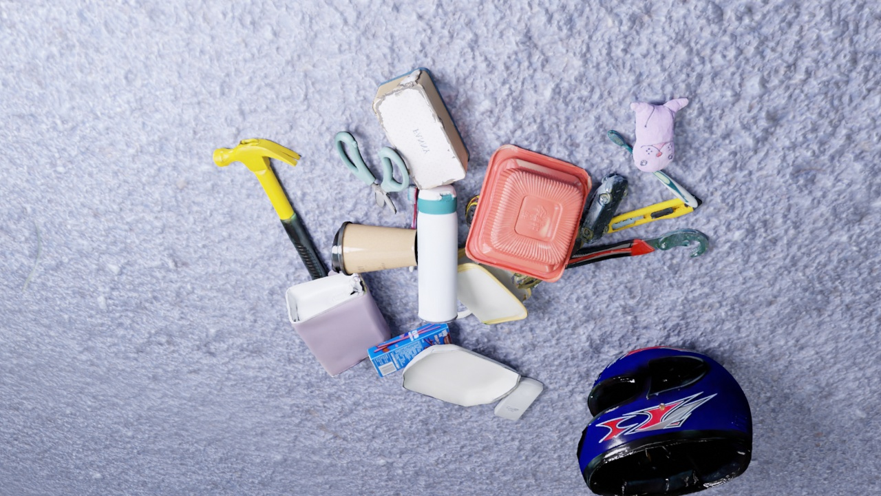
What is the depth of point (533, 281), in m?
1.019
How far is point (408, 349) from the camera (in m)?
1.197
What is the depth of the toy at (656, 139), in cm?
89.9
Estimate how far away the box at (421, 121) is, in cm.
92.7
